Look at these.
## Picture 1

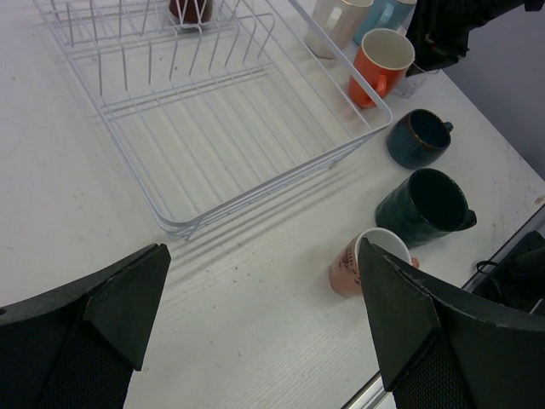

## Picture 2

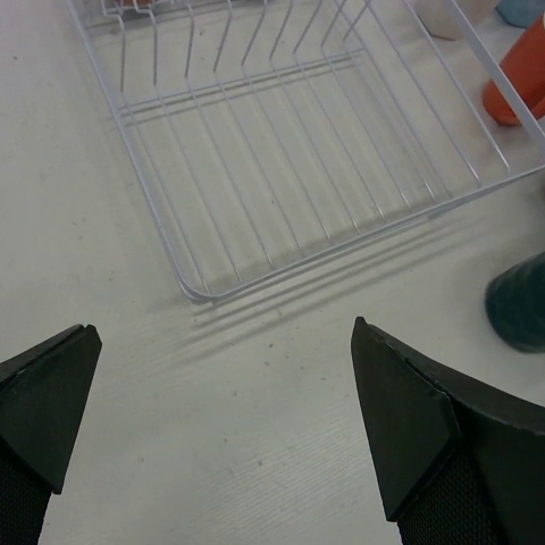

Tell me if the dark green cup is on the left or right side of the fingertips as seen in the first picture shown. Right
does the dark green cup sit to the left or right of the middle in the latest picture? Right
